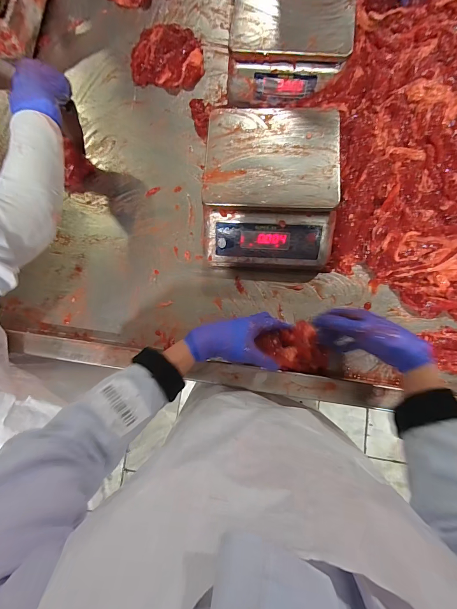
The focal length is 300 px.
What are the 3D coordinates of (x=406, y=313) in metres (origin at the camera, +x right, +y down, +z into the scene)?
(0.321, 0.016, 0.540)

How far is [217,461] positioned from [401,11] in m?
0.916

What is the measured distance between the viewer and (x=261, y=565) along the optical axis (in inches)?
4.81

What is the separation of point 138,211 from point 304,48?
0.428 meters

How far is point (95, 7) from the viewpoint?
2.365 feet

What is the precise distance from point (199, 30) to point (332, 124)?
0.455 meters

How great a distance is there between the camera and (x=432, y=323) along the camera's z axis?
1.745ft

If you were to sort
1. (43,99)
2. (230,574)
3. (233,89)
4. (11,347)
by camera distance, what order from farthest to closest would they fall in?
(233,89), (11,347), (43,99), (230,574)

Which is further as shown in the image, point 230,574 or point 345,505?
point 345,505

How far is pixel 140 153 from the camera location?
65.6cm

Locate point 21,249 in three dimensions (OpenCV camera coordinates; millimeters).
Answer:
(-271, -73, 393)

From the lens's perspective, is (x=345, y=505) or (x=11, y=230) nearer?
(x=345, y=505)

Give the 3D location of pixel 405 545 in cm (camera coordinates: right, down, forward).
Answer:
(10.2, 13.9, 17.3)

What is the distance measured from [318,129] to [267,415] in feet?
1.513

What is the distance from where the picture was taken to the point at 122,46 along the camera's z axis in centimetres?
70.5

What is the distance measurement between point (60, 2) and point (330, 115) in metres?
0.749

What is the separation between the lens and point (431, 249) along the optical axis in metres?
0.512

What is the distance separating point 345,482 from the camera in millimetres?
233

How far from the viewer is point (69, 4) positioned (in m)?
0.730

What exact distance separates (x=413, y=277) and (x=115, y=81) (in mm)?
768

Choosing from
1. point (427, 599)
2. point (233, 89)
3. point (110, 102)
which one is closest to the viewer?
point (427, 599)

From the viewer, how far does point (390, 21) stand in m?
0.636

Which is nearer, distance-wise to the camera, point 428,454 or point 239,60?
point 428,454
